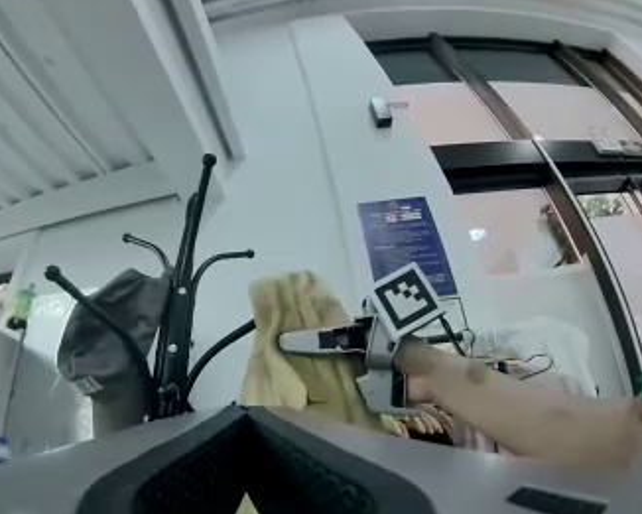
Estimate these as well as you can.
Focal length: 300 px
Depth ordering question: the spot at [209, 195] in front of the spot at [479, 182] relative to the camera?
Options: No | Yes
Yes
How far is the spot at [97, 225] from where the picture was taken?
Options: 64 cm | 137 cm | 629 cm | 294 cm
137 cm
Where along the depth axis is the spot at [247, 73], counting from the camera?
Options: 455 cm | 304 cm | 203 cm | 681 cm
203 cm
